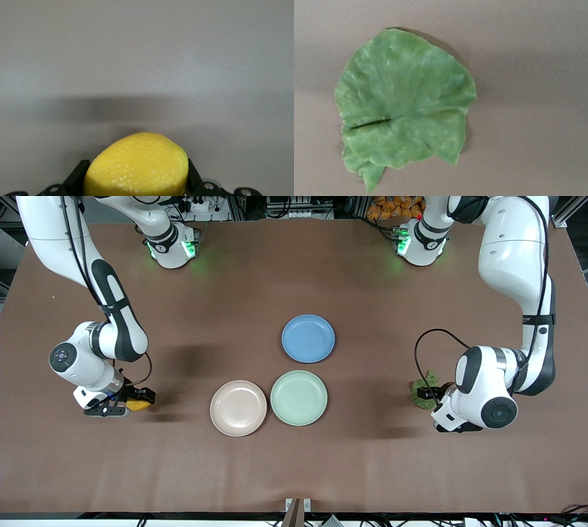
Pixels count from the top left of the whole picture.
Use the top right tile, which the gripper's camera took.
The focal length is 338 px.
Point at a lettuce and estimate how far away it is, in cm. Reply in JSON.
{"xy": [404, 108], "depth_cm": 24.5}
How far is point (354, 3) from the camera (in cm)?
22.0
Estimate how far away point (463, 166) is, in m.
0.28
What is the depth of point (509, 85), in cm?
23.6
